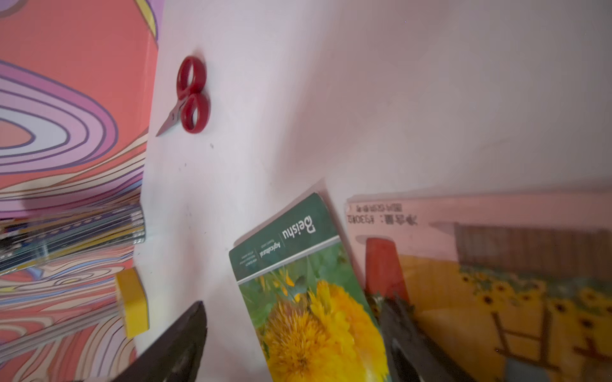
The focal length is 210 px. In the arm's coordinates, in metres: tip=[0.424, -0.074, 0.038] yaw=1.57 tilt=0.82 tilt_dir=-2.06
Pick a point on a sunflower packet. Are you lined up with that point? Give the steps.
Sunflower packet: at (317, 330)
Going straight down, the gripper lands at: (334, 286)
Error right in the image ≈ -0.011 m
Error up in the image ≈ -0.031 m
Image right, in the arm's axes = (cos(yaw), sin(yaw)) = (cos(1.57), sin(1.57)) = (0.001, 1.000)
Image up, in the arm's axes = (-sin(yaw), cos(yaw)) = (-1.000, 0.001)
Move = error right * image right + error up * image up = -0.011 * (0.001, 1.000) + (-0.031) * (-1.000, 0.001) = (0.031, -0.011) m
Target = tip + move = (0.424, -0.074) + (0.031, -0.011) = (0.455, -0.085) m
Distance to move = sqrt(0.031^2 + (-0.011)^2) = 0.033 m
Lined up (within 0.02 m)? 0.033 >= 0.02, so no
